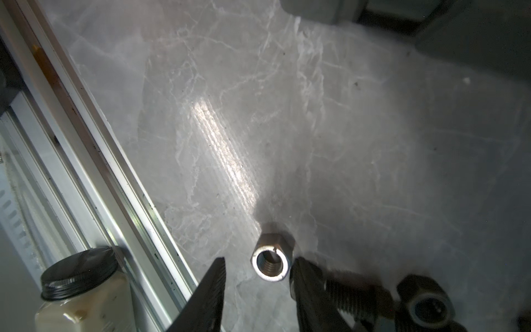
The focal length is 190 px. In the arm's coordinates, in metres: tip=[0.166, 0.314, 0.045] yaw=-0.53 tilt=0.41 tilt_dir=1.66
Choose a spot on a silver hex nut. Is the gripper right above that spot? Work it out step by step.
Silver hex nut: pixel (271, 263)
Spot straight below the gripper: (266, 242)
Gap right in the image ≈ 0.003 m
Gap up in the image ≈ -0.015 m
Image right, in the arm's axes = (cos(yaw), sin(yaw)) = (cos(-0.53), sin(-0.53)) = (0.863, -0.506)
Image up, in the arm's axes = (-sin(yaw), cos(yaw)) = (0.506, 0.863)
Move = gap right × image right + gap up × image up = 0.003 × (0.863, -0.506) + (-0.015) × (0.506, 0.863) = (-0.005, -0.014) m
Target = tip + move = (0.166, 0.314) + (-0.005, -0.014) = (0.161, 0.300) m
Length of the move = √((-0.005)² + (-0.014)²) = 0.015 m
Lined up (within 0.02 m)? 0.015 < 0.02, so yes
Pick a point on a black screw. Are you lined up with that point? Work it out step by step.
Black screw: pixel (353, 299)
Spot straight below the gripper: (266, 242)
Gap right in the image ≈ 0.051 m
Gap up in the image ≈ -0.025 m
Image right, in the arm's axes = (cos(yaw), sin(yaw)) = (cos(-0.53), sin(-0.53)) = (0.863, -0.506)
Image up, in the arm's axes = (-sin(yaw), cos(yaw)) = (0.506, 0.863)
Move = gap right × image right + gap up × image up = 0.051 × (0.863, -0.506) + (-0.025) × (0.506, 0.863) = (0.031, -0.047) m
Target = tip + move = (0.166, 0.314) + (0.031, -0.047) = (0.197, 0.267) m
Length of the move = √(0.031² + (-0.047)²) = 0.056 m
Lined up (within 0.02 m)? 0.056 ≥ 0.02, so no
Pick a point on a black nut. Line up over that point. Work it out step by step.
Black nut: pixel (425, 307)
Spot straight below the gripper: (266, 242)
Gap right in the image ≈ 0.088 m
Gap up in the image ≈ -0.025 m
Image right, in the arm's axes = (cos(yaw), sin(yaw)) = (cos(-0.53), sin(-0.53)) = (0.863, -0.506)
Image up, in the arm's axes = (-sin(yaw), cos(yaw)) = (0.506, 0.863)
Move = gap right × image right + gap up × image up = 0.088 × (0.863, -0.506) + (-0.025) × (0.506, 0.863) = (0.063, -0.066) m
Target = tip + move = (0.166, 0.314) + (0.063, -0.066) = (0.229, 0.248) m
Length of the move = √(0.063² + (-0.066)²) = 0.091 m
Lined up before moving (within 0.02 m)? 0.091 ≥ 0.02, so no
